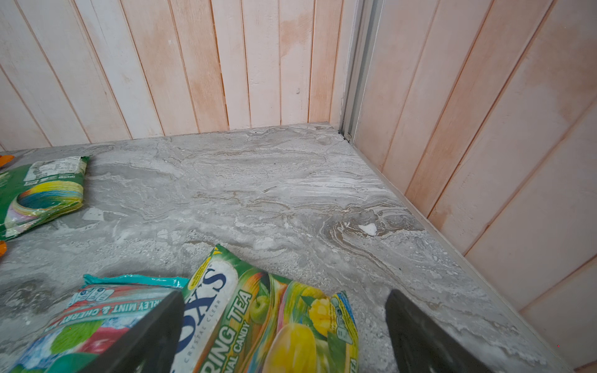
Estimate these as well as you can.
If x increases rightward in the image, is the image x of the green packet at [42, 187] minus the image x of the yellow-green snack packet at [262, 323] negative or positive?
negative
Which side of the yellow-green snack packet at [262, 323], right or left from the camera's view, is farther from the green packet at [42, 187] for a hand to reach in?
right
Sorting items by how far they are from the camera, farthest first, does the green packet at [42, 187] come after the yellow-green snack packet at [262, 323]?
no
